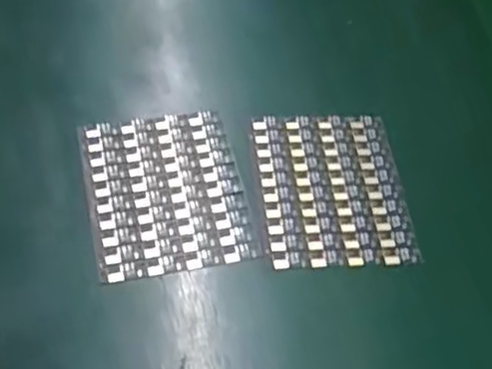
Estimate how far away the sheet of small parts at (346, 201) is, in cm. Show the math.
Edge pixels: (252, 121), (420, 260)
Physical span ≈ 12.2 cm
Span in the image = √((420 − 252)² + (260 − 121)²) = 218 px
Focal length ≈ 650 px
Depth = focal length × physical span / span in the image = 650 × 12.2 / 218 = 36.4 cm
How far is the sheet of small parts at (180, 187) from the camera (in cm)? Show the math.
Edge pixels: (87, 207), (240, 181)
Physical span ≈ 8.4 cm
Span in the image = √((240 − 87)² + (207 − 181)²) = 155 px
Depth = focal length × physical span / span in the image = 650 × 8.4 / 155 = 35.2 cm
